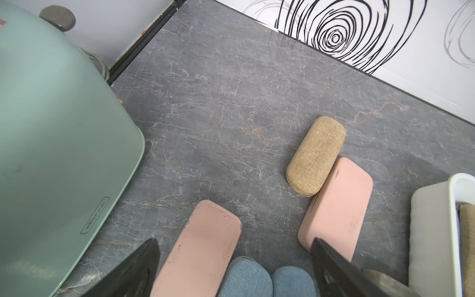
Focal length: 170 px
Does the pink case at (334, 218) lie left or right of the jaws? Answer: To grasp the pink case at (334, 218), the jaws have to slide right.
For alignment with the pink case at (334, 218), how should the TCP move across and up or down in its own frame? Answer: To center the pink case at (334, 218) on the tool axis, the gripper moves 0.146 m to the right and 0.108 m down.
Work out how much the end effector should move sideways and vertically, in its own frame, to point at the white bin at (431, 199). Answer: The in-plane displacement from the gripper axis to the white bin at (431, 199) amounts to 0.322 m to the right and 0.103 m down.
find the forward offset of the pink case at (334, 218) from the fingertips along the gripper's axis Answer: Along where the gripper points, the separation between its tips and the pink case at (334, 218) is 0.115 m.
